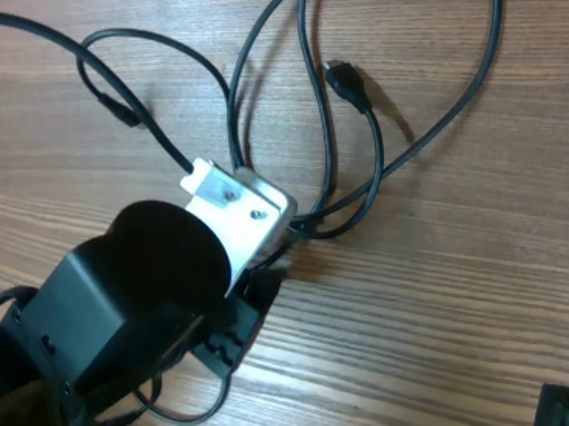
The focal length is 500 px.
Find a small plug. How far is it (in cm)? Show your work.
Position in the image: (343, 77)
Edges: (327, 62), (371, 106)
Span in the image = √((371 - 327)² + (106 - 62)²) = 62 px
Physical span ≈ 4.6 cm
Distance = focal length · physical span / span in the image = 500 · 4.6 / 62 = 37.1 cm
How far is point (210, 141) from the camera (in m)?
0.423
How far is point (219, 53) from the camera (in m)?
0.407
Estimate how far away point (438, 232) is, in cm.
36.0
